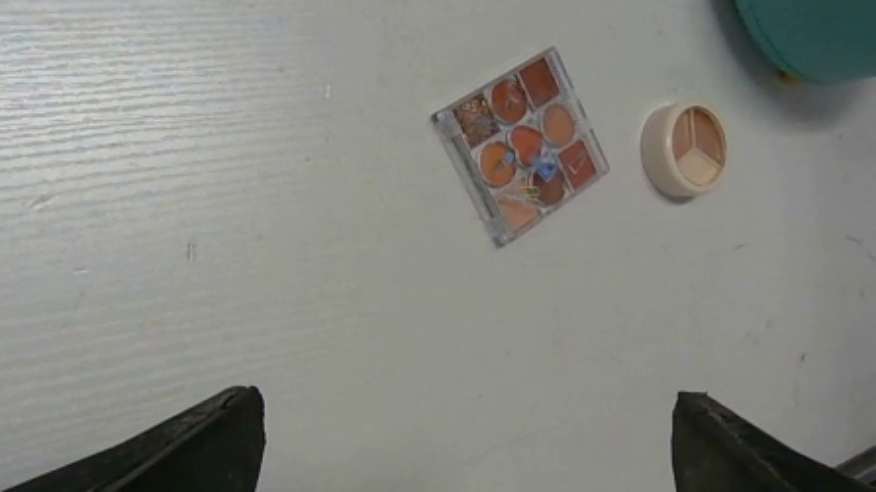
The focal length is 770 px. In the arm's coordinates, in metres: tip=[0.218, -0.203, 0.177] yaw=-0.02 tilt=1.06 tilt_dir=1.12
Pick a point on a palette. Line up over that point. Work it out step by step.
Palette: pixel (520, 142)
Where the gripper would land: (218, 377)
Offset right in the picture ≈ 0.132 m
Offset up in the picture ≈ 0.104 m
Picture right, in the arm's axes = (cos(yaw), sin(yaw)) = (cos(-0.02), sin(-0.02)) = (1.000, -0.020)
Picture up, in the arm's axes = (-sin(yaw), cos(yaw)) = (0.020, 1.000)
Move = offset right × picture right + offset up × picture up = 0.132 × (1.000, -0.020) + 0.104 × (0.020, 1.000) = (0.134, 0.101) m
Target = tip + move = (0.218, -0.203) + (0.134, 0.101) = (0.352, -0.102) m
Distance to move = √(0.134² + 0.101²) = 0.168 m
Lined up already (within 0.02 m)? 0.168 ≥ 0.02, so no
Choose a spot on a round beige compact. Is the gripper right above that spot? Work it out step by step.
Round beige compact: pixel (682, 138)
Where the gripper would land: (218, 377)
Offset right in the picture ≈ 0.226 m
Offset up in the picture ≈ 0.118 m
Picture right, in the arm's axes = (cos(yaw), sin(yaw)) = (cos(-0.02), sin(-0.02)) = (1.000, -0.020)
Picture up, in the arm's axes = (-sin(yaw), cos(yaw)) = (0.020, 1.000)
Move = offset right × picture right + offset up × picture up = 0.226 × (1.000, -0.020) + 0.118 × (0.020, 1.000) = (0.228, 0.113) m
Target = tip + move = (0.218, -0.203) + (0.228, 0.113) = (0.446, -0.090) m
Distance to move = √(0.228² + 0.113²) = 0.254 m
Lined up (within 0.02 m)? 0.254 ≥ 0.02, so no
